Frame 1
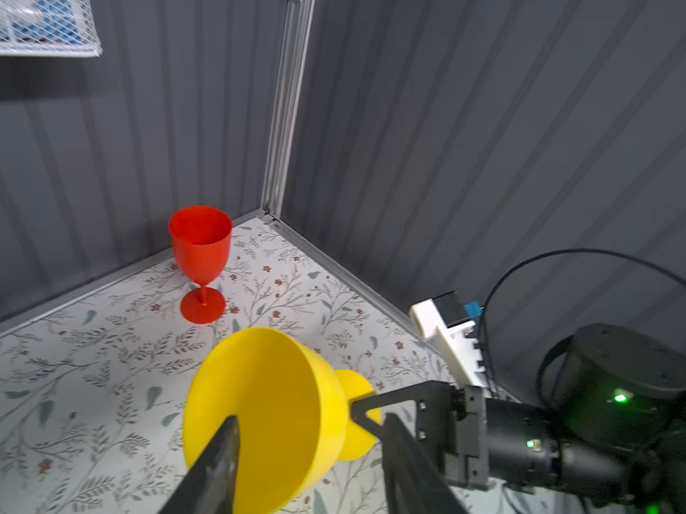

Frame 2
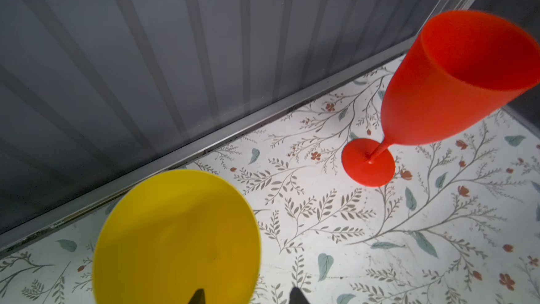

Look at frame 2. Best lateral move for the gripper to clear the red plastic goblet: left.
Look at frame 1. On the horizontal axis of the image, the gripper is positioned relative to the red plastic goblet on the right.
